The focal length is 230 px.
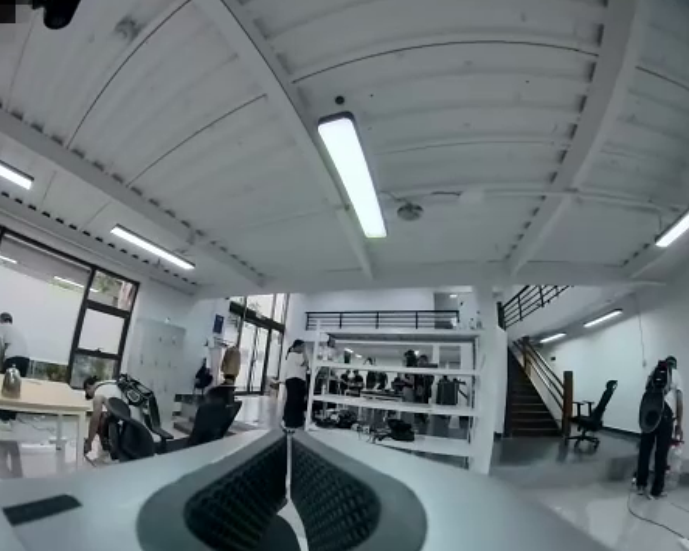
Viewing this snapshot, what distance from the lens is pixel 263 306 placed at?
556.9 cm

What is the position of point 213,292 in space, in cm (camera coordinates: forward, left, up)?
(450.6, 278.0, -31.1)

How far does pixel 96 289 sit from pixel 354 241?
4574mm

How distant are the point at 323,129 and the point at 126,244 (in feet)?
12.69

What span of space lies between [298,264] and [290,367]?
170.8cm

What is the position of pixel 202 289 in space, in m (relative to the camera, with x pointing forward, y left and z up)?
(4.622, 3.139, -0.244)

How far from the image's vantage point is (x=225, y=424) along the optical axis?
63.20 inches

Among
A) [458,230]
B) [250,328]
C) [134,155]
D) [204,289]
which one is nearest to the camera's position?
[134,155]

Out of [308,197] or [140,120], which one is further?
[308,197]

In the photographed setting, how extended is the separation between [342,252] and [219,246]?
1.78 meters

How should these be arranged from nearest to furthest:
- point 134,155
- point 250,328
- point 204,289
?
point 134,155 → point 204,289 → point 250,328

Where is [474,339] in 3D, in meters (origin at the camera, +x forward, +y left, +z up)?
(2.944, -1.717, -0.771)

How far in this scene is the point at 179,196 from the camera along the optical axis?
210.6 cm

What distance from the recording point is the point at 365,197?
5.825 feet

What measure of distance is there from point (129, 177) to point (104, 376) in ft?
12.75

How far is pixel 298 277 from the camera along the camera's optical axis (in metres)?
4.09

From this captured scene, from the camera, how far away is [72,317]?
2321 mm

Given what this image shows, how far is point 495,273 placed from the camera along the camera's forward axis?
3248mm

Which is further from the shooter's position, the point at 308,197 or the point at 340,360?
the point at 340,360

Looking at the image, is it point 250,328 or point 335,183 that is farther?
point 250,328

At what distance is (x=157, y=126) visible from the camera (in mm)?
1346

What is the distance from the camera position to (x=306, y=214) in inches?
101.47

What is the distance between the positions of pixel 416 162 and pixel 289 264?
96.88 inches
